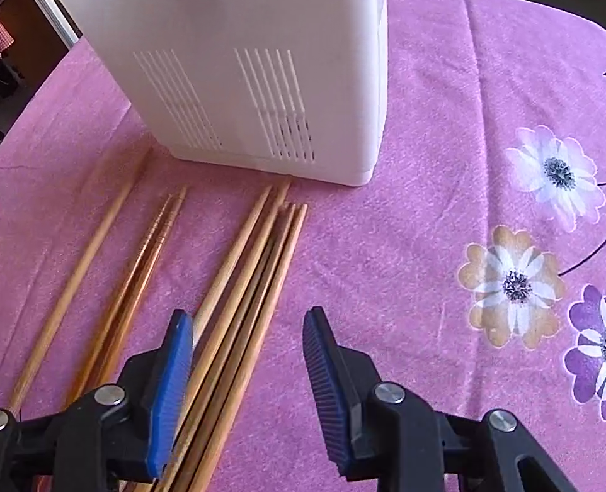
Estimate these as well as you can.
The real-world distance between the purple tablecloth seen at <466, 380> and point <125, 226> is approximately eight inches.
The purple tablecloth seen at <466, 380> sits six inches from the camera.
Depth-wise, of point <125, 226> and point <156, 375>, the nearer is point <156, 375>.
A string stretched from point <539, 421> to point <156, 375> would measure seven inches.
The segment joining point <487, 114> and point <451, 18> has a length of five inches.
